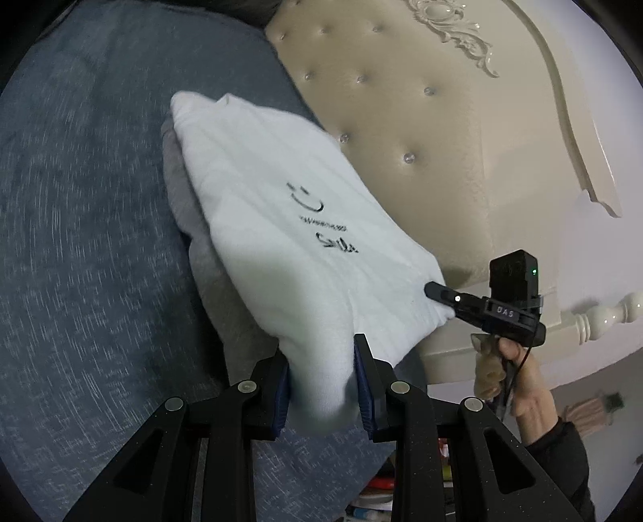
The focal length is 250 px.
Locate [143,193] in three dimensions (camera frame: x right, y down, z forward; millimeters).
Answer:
(-163, -73, 172)

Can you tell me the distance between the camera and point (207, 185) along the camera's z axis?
0.126m

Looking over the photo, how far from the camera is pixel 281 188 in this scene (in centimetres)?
17.0

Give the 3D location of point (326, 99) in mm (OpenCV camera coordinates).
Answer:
(8, -332, 385)

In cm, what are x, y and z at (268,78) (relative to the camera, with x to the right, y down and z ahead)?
(-10.2, -36.9, 35.1)

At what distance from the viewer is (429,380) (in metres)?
0.416

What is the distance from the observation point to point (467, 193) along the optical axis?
0.307 metres

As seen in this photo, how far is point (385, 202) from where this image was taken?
0.385 meters

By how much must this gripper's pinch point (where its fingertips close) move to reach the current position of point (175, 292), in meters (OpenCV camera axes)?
(-0.118, -0.020, 0.042)

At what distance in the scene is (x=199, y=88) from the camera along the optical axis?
243mm

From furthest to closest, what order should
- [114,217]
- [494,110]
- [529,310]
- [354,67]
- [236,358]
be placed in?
[354,67] > [494,110] > [529,310] > [114,217] > [236,358]

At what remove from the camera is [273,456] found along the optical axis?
0.177m

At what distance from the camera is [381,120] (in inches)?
13.61

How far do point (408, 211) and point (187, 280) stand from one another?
327 mm

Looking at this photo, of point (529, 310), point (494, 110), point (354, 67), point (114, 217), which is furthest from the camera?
point (354, 67)

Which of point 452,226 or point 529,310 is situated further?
point 452,226

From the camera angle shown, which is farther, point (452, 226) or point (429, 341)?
point (429, 341)

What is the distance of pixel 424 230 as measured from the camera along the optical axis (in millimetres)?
361

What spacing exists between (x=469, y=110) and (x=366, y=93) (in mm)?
179

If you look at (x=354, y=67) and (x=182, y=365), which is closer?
(x=182, y=365)

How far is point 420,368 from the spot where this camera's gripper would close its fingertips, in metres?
0.340

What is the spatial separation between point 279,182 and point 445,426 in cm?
17.6

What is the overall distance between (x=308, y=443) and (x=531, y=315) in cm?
25.2

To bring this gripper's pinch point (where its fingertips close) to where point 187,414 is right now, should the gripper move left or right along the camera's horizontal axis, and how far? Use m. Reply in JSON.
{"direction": "left", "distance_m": 0.040}

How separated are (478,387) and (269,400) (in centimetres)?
26.5

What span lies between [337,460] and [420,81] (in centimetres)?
54.6

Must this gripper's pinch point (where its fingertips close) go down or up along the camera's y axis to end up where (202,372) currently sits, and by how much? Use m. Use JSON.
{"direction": "down", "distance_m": 0.043}
